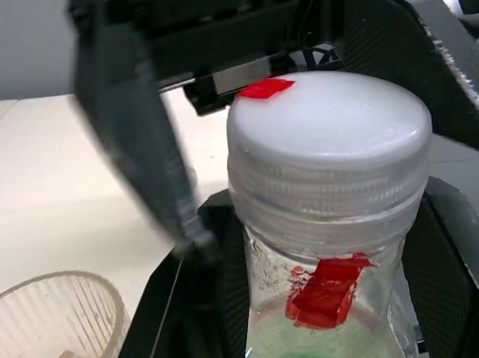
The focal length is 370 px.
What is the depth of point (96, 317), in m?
0.194
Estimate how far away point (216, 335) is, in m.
0.061
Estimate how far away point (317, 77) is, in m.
0.072
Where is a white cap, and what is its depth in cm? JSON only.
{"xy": [328, 154], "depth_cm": 5.4}
